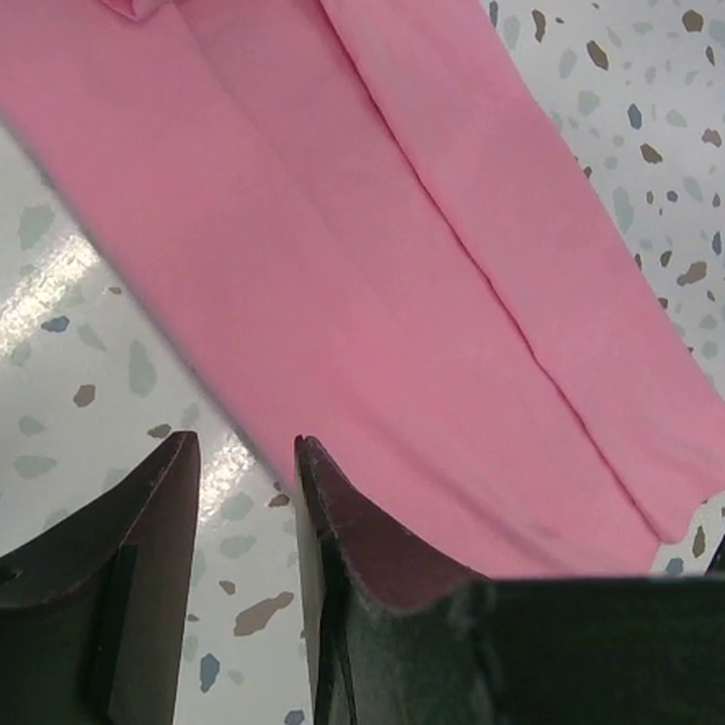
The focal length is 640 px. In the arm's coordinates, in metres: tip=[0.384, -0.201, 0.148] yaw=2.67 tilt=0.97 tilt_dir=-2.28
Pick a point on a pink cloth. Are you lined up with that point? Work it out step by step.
Pink cloth: at (299, 141)
Spot straight below the gripper: (152, 424)
Offset right in the image ≈ 0.068 m
Offset up in the image ≈ 0.137 m
Image right, in the arm's axes = (cos(yaw), sin(yaw)) = (cos(2.67), sin(2.67)) = (-0.891, 0.454)
Image up, in the arm's axes = (-sin(yaw), cos(yaw)) = (-0.454, -0.891)
Move = offset right · image right + offset up · image up = 0.068 · (-0.891, 0.454) + 0.137 · (-0.454, -0.891) = (-0.123, -0.091) m
Target = tip + move = (0.384, -0.201) + (-0.123, -0.091) = (0.261, -0.292) m
Length of the move = √((-0.123)² + (-0.091)²) = 0.153 m
Lined up (within 0.02 m)? 0.153 ≥ 0.02, so no
